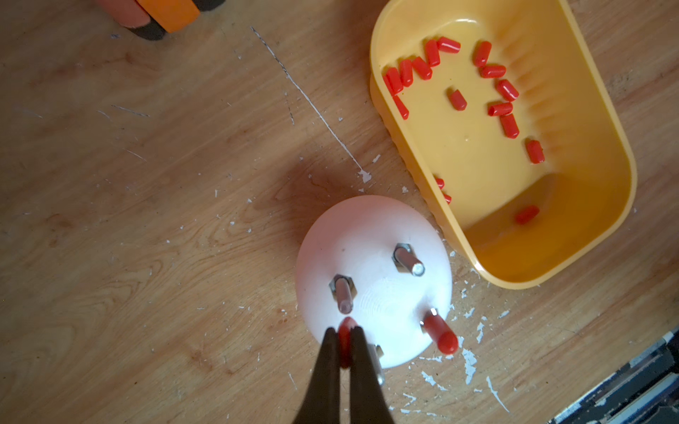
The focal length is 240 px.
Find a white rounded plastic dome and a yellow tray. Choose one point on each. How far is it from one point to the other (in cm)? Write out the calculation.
White rounded plastic dome: at (352, 239), depth: about 15.4 cm
Yellow tray: at (456, 146), depth: about 25.1 cm
Offset across the image: about 13.8 cm
Depth offset = 25.1 - 15.4 = 9.7 cm
Total distance = sqrt(offset across the image^2 + depth offset^2) = sqrt(13.8^2 + 9.7^2) = 16.9 cm
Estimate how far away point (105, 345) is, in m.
0.230
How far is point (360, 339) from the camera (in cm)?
8.5
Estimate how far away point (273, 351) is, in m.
0.246
